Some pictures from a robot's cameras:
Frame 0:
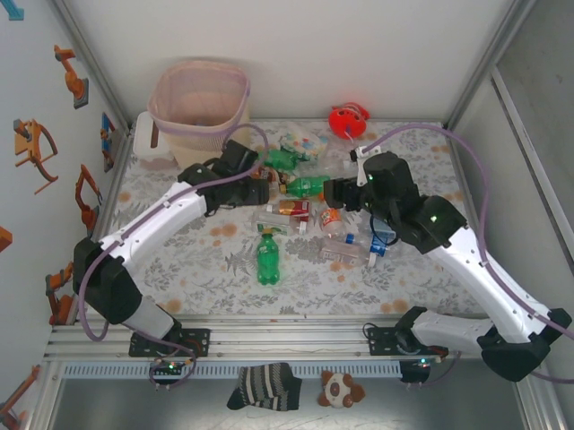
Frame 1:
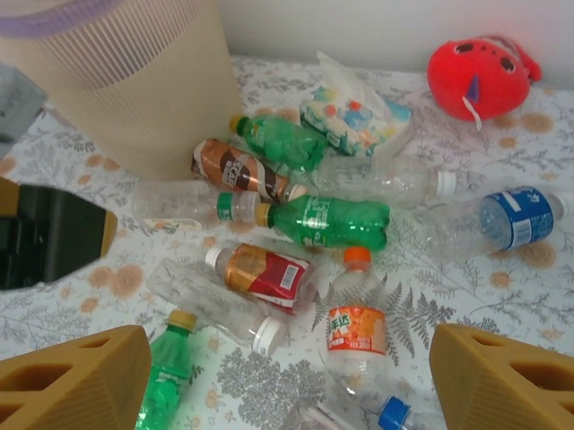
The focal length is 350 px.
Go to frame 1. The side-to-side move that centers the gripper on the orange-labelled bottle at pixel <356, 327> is 6.5 cm to the right.
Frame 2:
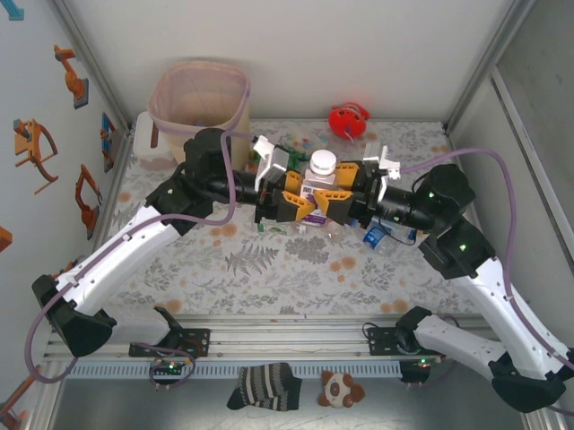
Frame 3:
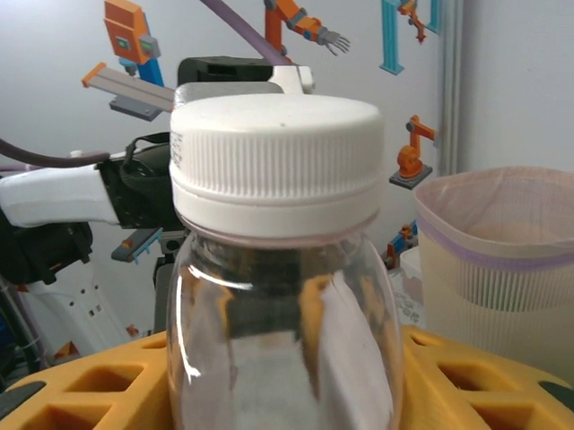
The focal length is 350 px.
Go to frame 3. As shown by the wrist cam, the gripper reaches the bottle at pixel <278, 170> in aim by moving up.
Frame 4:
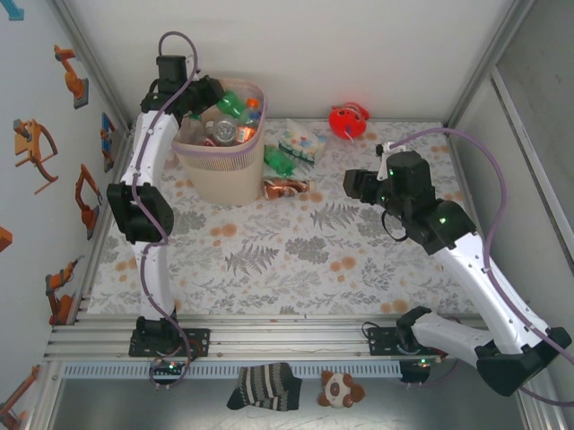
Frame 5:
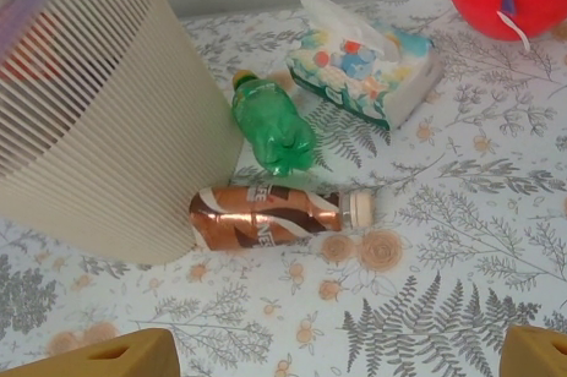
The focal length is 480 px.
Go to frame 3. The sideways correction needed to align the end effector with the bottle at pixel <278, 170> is 0.2 cm to the left.
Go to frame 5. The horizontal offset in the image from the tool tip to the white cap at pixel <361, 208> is 2.1 cm to the right.
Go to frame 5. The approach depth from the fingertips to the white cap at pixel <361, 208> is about 30.2 cm.
